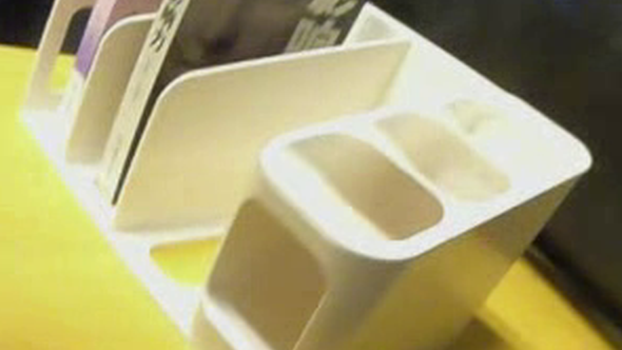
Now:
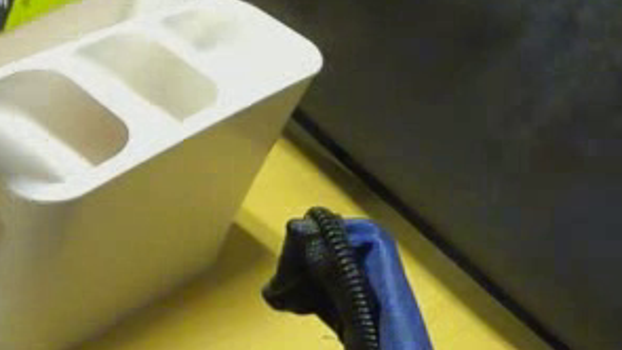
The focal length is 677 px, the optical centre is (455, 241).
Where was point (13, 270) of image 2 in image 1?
[321, 322]
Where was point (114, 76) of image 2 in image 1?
[401, 151]
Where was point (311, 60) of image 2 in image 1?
[580, 158]
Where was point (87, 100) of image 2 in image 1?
[394, 169]
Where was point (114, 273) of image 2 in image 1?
[391, 340]
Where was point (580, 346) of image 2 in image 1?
out of view
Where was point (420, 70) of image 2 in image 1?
out of view
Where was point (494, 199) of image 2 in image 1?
out of view
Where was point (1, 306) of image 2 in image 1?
out of view
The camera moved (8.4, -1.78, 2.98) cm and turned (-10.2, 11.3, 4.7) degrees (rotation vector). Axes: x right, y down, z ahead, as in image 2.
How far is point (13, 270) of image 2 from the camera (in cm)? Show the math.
In image 1: (321, 322)
Lens distortion: too large to triangulate
Depth ≈ 27.4 cm
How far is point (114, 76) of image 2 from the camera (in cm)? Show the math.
In image 1: (401, 151)
Lens distortion: too large to triangulate
Depth ≈ 35.5 cm
